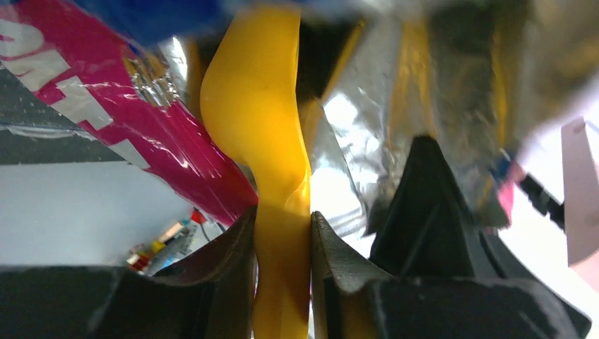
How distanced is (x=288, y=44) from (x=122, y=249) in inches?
18.96

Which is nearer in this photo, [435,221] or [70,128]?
[435,221]

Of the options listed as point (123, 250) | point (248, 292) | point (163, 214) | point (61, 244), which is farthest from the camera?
point (163, 214)

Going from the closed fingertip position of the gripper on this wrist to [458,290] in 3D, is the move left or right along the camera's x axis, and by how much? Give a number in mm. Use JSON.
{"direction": "right", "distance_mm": 24}

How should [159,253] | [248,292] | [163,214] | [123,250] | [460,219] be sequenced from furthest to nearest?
[163,214], [159,253], [123,250], [460,219], [248,292]

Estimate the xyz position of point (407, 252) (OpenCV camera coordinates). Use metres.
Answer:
(0.064, 0.048, 0.179)

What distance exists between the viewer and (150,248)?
1.672ft

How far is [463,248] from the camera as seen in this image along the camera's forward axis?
0.15m

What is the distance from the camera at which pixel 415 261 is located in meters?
0.17

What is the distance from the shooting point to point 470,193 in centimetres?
16.1

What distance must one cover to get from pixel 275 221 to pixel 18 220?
40.5cm

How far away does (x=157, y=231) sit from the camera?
538 millimetres

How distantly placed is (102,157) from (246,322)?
1.304 feet

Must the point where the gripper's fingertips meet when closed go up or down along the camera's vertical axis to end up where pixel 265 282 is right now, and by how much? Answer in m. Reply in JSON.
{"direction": "down", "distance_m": 0.025}

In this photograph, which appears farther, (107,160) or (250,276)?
(107,160)

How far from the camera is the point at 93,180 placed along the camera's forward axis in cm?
43.5

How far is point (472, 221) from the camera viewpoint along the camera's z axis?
15.6 centimetres

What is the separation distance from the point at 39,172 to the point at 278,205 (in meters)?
0.38

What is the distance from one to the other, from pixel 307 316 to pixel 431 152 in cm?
10.2

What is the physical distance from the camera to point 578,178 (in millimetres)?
393

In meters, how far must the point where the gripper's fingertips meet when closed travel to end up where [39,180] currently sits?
0.37

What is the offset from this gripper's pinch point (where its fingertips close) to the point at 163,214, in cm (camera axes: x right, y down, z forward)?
(-24.6, 6.2, 41.6)

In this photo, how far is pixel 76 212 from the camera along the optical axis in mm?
428

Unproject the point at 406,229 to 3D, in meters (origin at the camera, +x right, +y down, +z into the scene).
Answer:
(0.064, 0.035, 0.181)

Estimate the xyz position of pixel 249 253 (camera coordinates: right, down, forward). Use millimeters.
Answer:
(-17, 28, 104)

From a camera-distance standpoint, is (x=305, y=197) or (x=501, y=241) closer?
(x=305, y=197)

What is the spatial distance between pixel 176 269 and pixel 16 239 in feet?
1.38
